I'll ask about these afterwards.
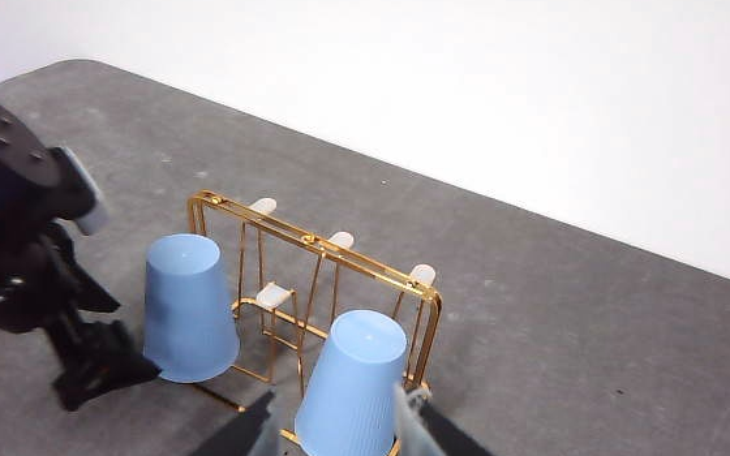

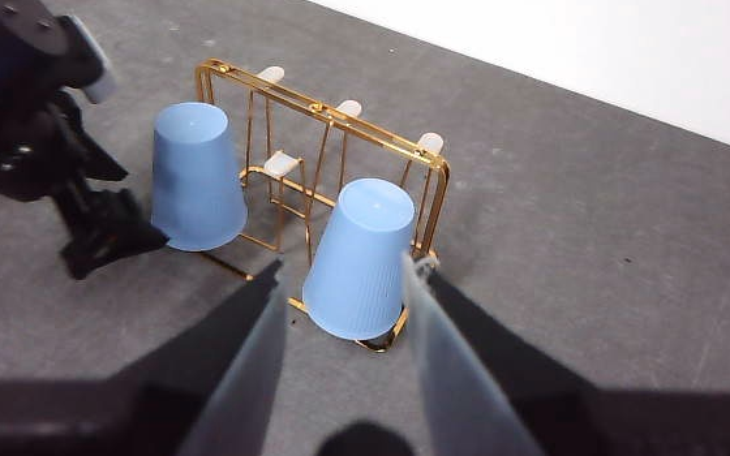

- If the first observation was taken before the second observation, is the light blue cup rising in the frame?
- yes
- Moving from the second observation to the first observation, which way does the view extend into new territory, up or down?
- up
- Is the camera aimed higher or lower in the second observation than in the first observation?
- lower
